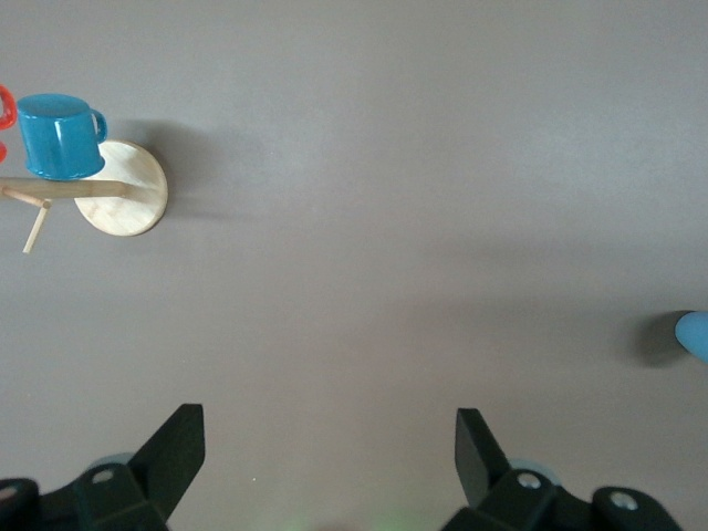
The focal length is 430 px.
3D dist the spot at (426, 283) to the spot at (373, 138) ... 21.2 cm
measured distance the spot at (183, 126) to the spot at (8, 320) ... 40.1 cm
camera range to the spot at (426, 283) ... 60.8 cm
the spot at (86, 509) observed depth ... 9.3 cm
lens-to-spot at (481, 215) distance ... 58.8 cm
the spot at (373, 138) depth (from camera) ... 57.5 cm
